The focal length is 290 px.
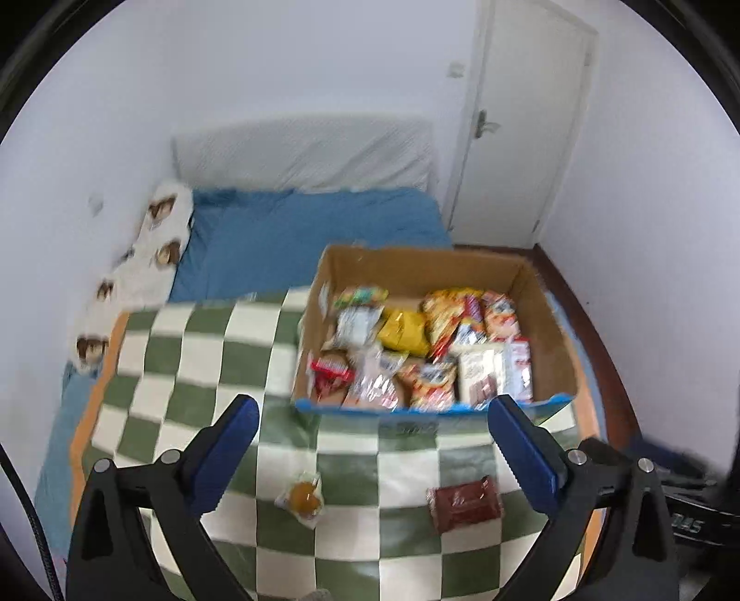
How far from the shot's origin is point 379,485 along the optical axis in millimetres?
301

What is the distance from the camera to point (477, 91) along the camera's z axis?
1165mm

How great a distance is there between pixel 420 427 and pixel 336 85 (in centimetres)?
159.0

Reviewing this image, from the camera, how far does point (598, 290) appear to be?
4.726 feet

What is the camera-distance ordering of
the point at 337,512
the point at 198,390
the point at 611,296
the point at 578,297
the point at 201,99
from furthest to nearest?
the point at 578,297 > the point at 611,296 > the point at 201,99 > the point at 198,390 > the point at 337,512

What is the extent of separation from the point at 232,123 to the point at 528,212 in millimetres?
2103

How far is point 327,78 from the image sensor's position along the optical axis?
1.09 metres

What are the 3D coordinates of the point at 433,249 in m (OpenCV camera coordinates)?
(0.093, -0.097, 0.410)

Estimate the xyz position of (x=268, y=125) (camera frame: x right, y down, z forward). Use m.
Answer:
(-0.553, -1.016, 1.208)

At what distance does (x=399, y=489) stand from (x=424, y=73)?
1.73 meters

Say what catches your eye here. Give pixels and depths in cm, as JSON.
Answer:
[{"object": "cardboard box", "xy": [416, 264], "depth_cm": 42.8}, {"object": "white door", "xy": [523, 116], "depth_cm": 126.0}, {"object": "bear-print pillow", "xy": [153, 259], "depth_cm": 90.6}, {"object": "blue sheet", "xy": [301, 231], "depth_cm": 119.8}, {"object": "orange sweet", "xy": [303, 497], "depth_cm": 27.7}, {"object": "green-and-white checkered blanket", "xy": [194, 352], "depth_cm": 36.7}]

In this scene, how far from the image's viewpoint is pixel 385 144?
1360mm

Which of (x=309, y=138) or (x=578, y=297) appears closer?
(x=309, y=138)

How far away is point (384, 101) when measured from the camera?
1.23 metres

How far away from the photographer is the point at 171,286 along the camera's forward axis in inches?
36.33

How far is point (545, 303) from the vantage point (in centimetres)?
36.3

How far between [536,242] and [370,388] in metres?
2.34

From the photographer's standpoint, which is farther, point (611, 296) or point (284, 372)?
point (611, 296)
